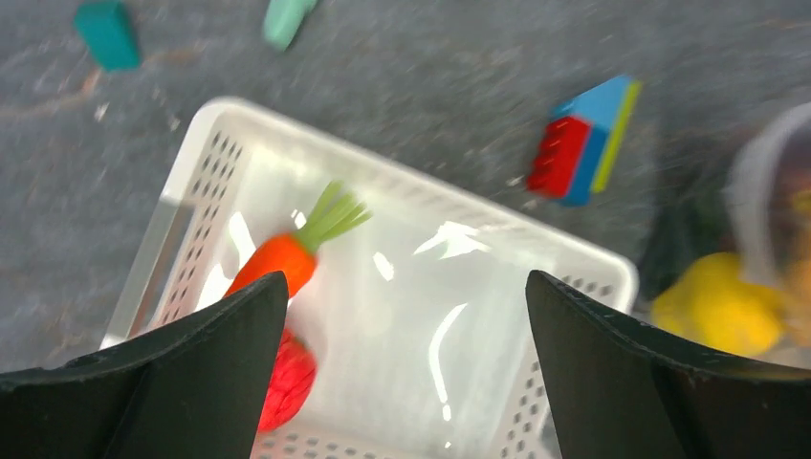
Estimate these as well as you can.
Prompt: Does the yellow food at (716, 310) appear on the left or right relative to the tool tip?
A) right
B) left
Response: A)

Prompt: Forward gap along the gripper's pointing direction between gripper tips and the yellow food at (716, 310)?
A) 11 cm
B) 6 cm
Response: B)

Prompt: Is the red toy fruit at (294, 368) located on the left relative to the gripper in this image?
A) Yes
B) No
Response: A)

Prompt: Which way, and how far, should the hand shift sideways to be centered on the carrot?
A) left: 8 cm
B) right: 8 cm
Response: A)

Prompt: How far off is the carrot from whoever took this picture?
A) 28 cm
B) 57 cm
Response: A)

Prompt: how far ahead along the gripper direction is the red toy fruit at (294, 368)
A) 4 cm
B) 8 cm
C) 2 cm
D) 15 cm
Response: C)

